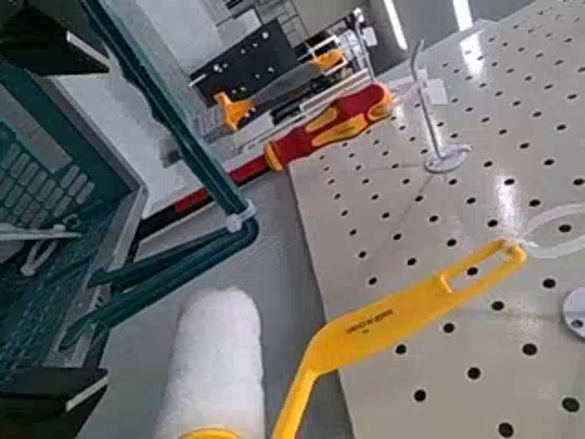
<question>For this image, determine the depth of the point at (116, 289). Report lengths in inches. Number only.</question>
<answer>10</answer>
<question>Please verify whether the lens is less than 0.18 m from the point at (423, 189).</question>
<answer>nope</answer>
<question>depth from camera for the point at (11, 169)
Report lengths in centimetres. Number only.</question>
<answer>33</answer>
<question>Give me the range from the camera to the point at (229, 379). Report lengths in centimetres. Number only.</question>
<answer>15</answer>
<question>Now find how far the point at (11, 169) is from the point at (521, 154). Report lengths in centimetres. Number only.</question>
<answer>40</answer>
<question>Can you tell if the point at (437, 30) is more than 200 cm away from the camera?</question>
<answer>yep</answer>
